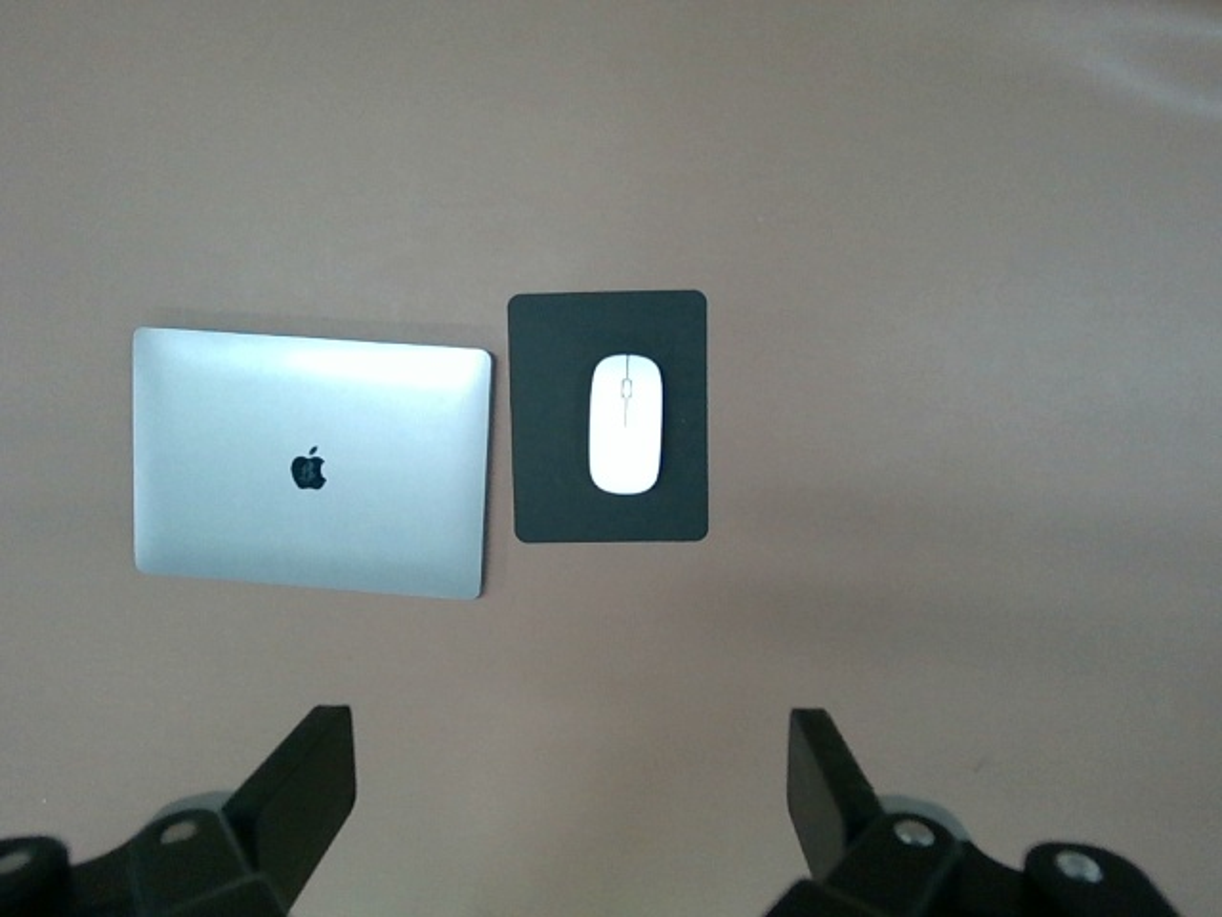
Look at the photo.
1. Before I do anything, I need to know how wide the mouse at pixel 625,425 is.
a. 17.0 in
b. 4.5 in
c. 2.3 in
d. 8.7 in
c
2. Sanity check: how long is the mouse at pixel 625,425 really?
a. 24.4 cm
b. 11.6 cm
b
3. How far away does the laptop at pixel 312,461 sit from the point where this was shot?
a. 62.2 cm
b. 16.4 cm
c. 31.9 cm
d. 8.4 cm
a
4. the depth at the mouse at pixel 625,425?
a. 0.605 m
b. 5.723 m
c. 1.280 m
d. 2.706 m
a
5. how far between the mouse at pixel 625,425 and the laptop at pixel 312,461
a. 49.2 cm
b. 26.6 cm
b
